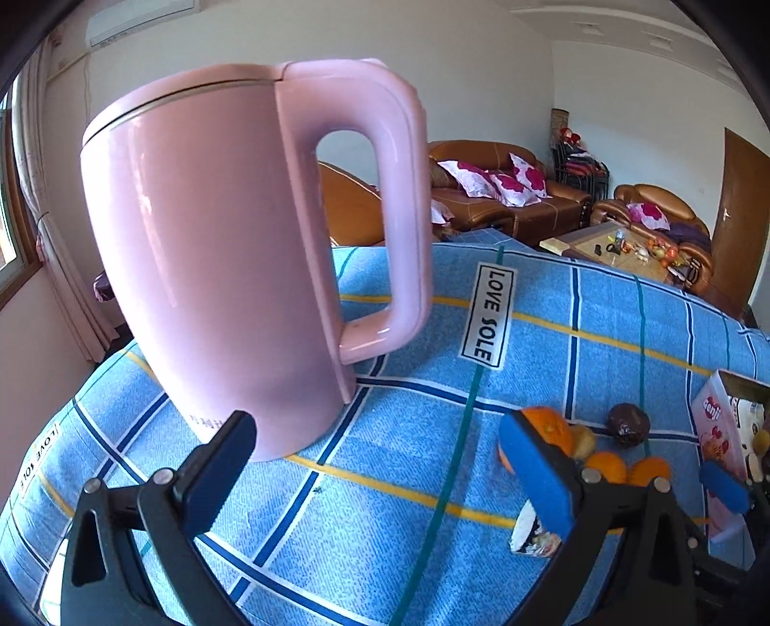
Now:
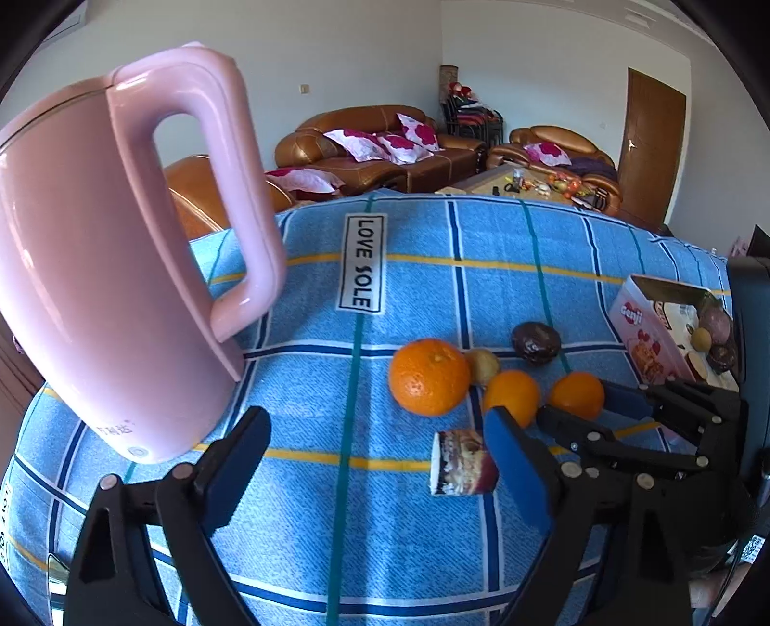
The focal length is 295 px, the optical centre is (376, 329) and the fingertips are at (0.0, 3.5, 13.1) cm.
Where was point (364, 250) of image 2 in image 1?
[492, 302]
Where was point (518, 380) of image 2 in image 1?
[609, 460]
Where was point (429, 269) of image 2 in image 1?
[549, 334]
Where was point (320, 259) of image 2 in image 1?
[449, 302]
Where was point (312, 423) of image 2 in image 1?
[418, 463]
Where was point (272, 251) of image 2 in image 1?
[424, 291]
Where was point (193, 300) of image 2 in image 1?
[329, 318]
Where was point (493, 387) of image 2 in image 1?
[588, 463]
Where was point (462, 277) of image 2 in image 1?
[576, 347]
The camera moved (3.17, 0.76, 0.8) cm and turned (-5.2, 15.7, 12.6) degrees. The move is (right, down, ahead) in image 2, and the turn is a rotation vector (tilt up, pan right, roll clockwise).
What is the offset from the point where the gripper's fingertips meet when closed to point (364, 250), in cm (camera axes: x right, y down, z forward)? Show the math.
Same point in image 1: (492, 302)
Lens distortion: too large to triangulate
Depth ≈ 23.5 cm
Right of the camera ≈ -1.0 cm
Down from the camera ≈ -6.5 cm
From the fingertips = (right, down, depth) - fingertips = (-1.0, -6.5, 23.5) - (0.0, 3.5, 13.1) = (-1.0, -10.0, 10.4) cm
Would the fingertips close on that exact spot? no
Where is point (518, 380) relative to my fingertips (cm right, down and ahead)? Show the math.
Same point in image 1: (609, 460)
Lens distortion: too large to triangulate
Depth ≈ 15.0 cm
Right of the camera ≈ 7.9 cm
Down from the camera ≈ 2.8 cm
From the fingertips = (right, down, depth) - fingertips = (7.9, 2.8, 15.0) - (0.0, 3.5, 13.1) = (7.9, -0.7, 1.9) cm
Would the fingertips close on that exact spot? no
